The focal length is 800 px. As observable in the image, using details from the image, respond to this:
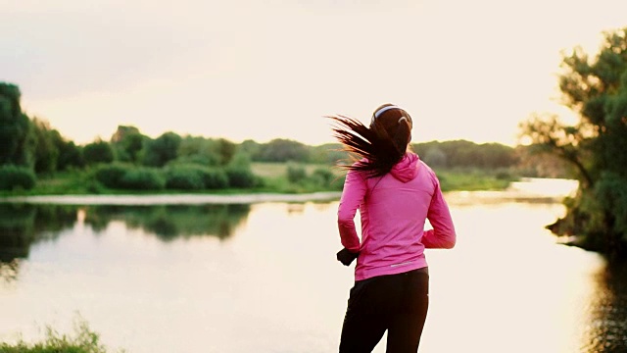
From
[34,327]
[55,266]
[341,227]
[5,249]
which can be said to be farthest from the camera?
[5,249]

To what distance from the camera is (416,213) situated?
3617mm

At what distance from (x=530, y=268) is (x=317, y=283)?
6.35 metres

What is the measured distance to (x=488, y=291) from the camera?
16078mm

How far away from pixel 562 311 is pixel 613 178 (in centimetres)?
1066

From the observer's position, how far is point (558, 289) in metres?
16.6

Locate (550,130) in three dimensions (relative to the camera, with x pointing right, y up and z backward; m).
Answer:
(7.78, 1.50, -26.23)

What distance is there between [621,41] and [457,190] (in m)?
48.1

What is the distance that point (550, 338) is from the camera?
1155 cm

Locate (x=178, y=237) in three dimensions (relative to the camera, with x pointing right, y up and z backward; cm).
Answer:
(-435, -198, -2577)

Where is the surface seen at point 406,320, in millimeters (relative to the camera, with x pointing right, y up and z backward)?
(408, -633, -3518)

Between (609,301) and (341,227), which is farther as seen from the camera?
(609,301)

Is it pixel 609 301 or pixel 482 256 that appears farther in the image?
pixel 482 256

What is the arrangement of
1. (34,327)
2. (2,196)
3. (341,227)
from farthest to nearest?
(2,196), (34,327), (341,227)

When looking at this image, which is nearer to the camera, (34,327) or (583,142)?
(34,327)

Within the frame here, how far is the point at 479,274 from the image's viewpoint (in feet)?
61.2

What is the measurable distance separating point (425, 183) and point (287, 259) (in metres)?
17.3

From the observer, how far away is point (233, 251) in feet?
72.4

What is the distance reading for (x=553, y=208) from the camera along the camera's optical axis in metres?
44.4

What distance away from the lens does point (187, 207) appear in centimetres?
4434

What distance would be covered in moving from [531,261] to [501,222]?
528 inches

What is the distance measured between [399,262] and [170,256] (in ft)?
58.1

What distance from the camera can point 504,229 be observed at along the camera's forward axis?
101ft
